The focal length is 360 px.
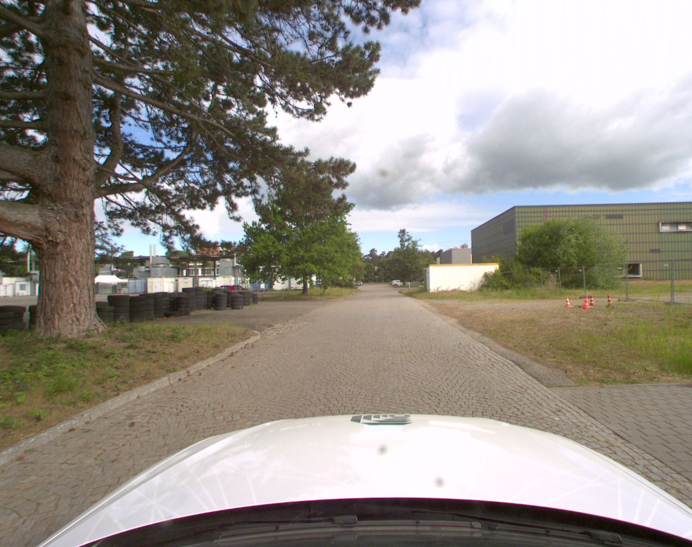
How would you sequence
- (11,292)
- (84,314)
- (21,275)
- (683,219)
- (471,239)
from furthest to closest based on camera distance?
(11,292)
(471,239)
(683,219)
(21,275)
(84,314)

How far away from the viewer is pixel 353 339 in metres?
9.56

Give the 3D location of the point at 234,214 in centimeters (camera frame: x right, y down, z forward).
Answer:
(-345, -183, 1186)

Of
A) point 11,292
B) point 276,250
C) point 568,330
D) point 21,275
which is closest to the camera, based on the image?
point 568,330

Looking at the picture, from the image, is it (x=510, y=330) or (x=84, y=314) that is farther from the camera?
(x=510, y=330)

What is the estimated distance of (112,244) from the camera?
11.7m

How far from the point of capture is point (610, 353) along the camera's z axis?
6662 millimetres

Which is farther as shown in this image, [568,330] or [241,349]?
[568,330]

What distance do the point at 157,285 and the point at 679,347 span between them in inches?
2906

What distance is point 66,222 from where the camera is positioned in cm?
783

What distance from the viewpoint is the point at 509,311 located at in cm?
1536

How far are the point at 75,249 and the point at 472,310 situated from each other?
14622 millimetres

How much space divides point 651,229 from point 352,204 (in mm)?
39301

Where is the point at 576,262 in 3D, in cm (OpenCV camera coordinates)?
(1894, -93, 2838)

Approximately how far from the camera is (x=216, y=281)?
69.6 m

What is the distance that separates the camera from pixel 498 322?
466 inches

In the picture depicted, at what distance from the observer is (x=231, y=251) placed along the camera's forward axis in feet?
49.2

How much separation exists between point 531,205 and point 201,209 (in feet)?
136

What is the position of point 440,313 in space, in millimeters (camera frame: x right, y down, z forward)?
(4176, 1728, 15640)

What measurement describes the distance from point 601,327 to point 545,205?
133ft

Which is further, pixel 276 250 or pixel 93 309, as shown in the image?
pixel 276 250

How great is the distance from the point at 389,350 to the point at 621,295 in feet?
68.5

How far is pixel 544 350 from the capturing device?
23.7ft
